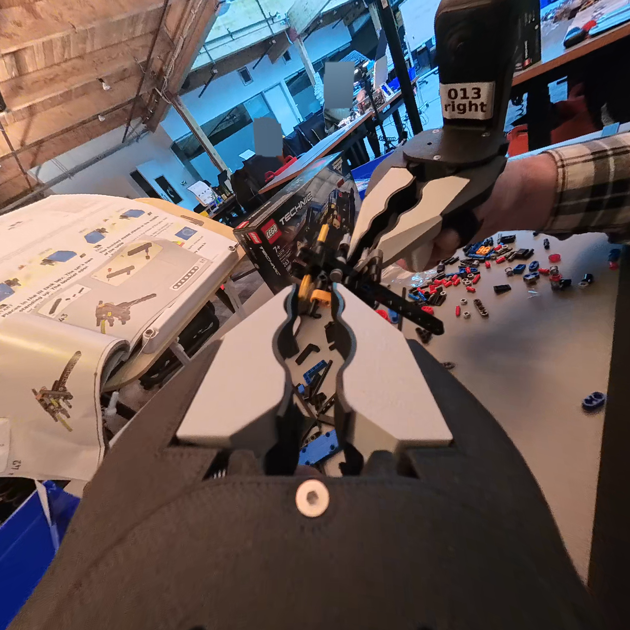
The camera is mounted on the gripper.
<question>What's the spatial distance between the point at (x=530, y=65) and the grey table at (x=511, y=358), in m?</question>
<answer>The real-world distance between the point at (x=530, y=65) and the grey table at (x=511, y=358) is approximately 1.606 m.</answer>
<question>What depth does the camera see the point at (x=435, y=142) at, in m?</question>
<answer>From the viewpoint of this photo, the point at (x=435, y=142) is 0.216 m away.</answer>
<question>Tell me how far into the scene the grey table at (x=511, y=358) sits, measured from the camera. Measure in m.</question>
<answer>Seen from the camera, the grey table at (x=511, y=358) lies at a depth of 0.261 m.</answer>
<question>Can you tell how far the point at (x=597, y=109) is from the camera, in m?</question>
<answer>In this image, the depth of the point at (x=597, y=109) is roughly 1.267 m.</answer>
<question>Which of the point at (x=440, y=325) and the point at (x=234, y=2) is at the greater distance from the camera?</question>
<answer>Seen from the camera, of the point at (x=440, y=325) and the point at (x=234, y=2) the further one is the point at (x=234, y=2).</answer>
<question>What's the camera's distance to the point at (x=158, y=393), in m?</question>
<answer>The distance from the camera to the point at (x=158, y=393) is 0.075 m.</answer>
<question>camera to the point at (x=530, y=65) distance pls
Measure in m.</question>
<answer>The depth of the point at (x=530, y=65) is 1.143 m.</answer>
<question>distance from camera to the point at (x=142, y=34), in m?</question>
<answer>The point at (x=142, y=34) is at a depth of 4.487 m.</answer>
